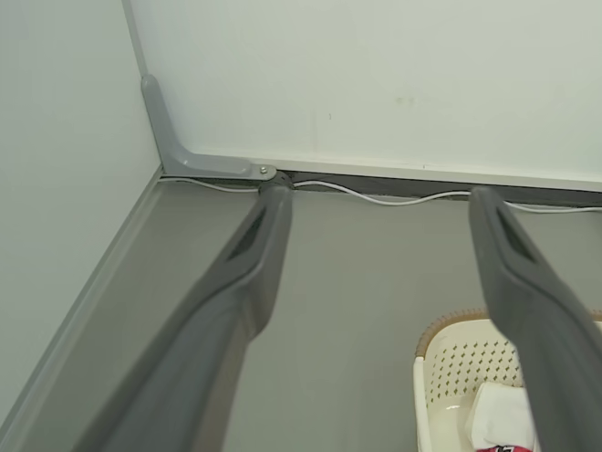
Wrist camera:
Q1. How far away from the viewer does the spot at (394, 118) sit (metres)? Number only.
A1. 0.673

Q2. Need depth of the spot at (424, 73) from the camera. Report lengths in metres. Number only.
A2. 0.617

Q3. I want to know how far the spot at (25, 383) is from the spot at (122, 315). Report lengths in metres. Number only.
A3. 0.149

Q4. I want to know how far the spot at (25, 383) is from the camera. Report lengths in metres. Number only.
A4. 0.473

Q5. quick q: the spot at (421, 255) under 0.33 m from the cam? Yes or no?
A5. No.

